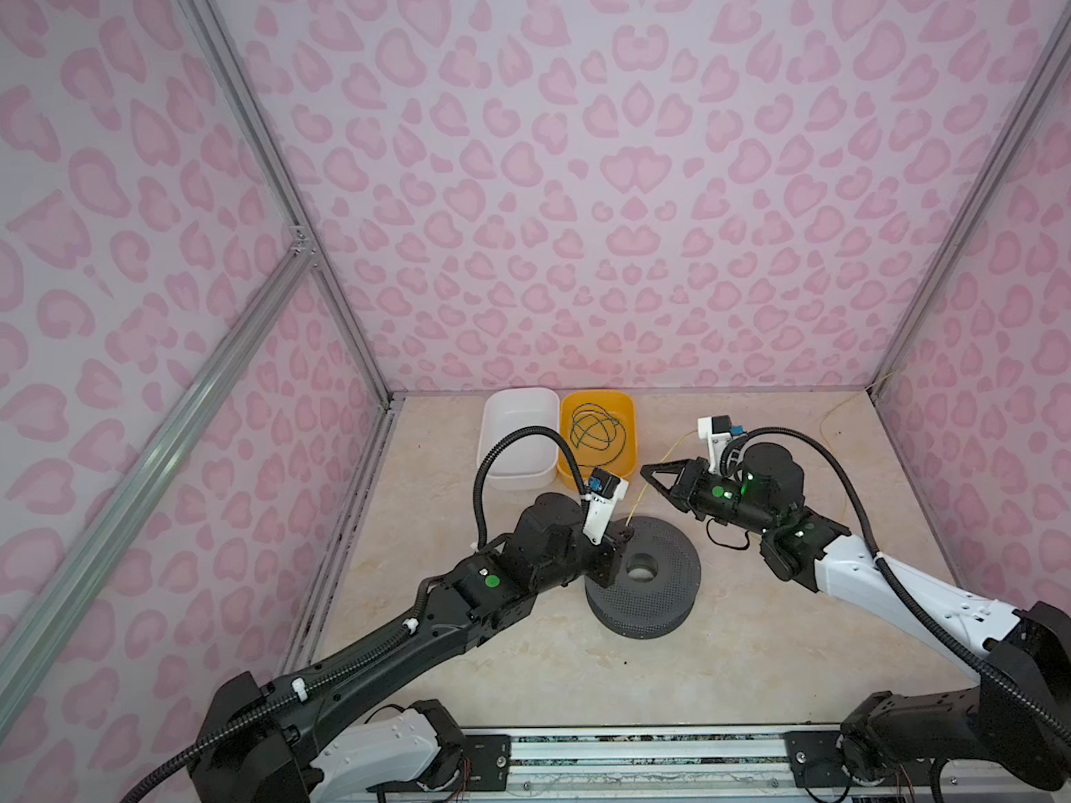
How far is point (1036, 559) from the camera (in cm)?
82.7
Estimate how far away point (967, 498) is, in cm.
98.0
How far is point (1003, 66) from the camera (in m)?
0.768
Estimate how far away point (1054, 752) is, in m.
0.410
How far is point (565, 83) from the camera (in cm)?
79.5
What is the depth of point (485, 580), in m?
0.555
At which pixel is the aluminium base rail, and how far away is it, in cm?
(616, 775), 74.1 cm
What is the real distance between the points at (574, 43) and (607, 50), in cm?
4.9
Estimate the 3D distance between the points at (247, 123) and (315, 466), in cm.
58.0
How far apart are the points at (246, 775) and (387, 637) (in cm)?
13.2
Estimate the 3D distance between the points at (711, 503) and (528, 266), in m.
0.616
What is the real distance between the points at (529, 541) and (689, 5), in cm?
76.5
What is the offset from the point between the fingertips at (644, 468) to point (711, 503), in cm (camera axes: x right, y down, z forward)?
8.2, 4.2, -8.3
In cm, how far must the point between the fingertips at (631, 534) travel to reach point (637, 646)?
22.8
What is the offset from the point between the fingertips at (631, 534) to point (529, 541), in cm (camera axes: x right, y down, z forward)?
-12.1, -3.0, -19.6
